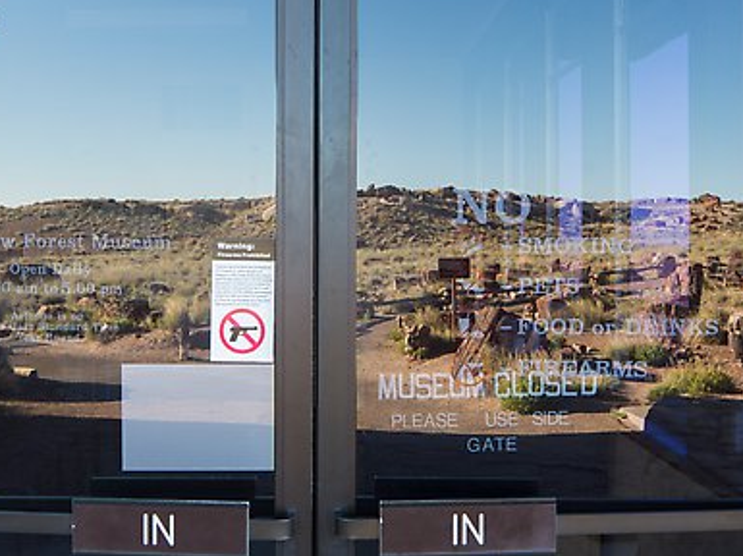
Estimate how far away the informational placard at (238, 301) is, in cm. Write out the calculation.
Opposite edges: (244, 239), (241, 362)
Actual span: about 39.0 cm
Span in pixels = sqrt((244 - 241)^2 + (362 - 239)^2) = 123 px
Focal length: about 770 px
Depth = focal length * actual span / span in pixels = 770 * 39.0 / 123 = 244.1 cm
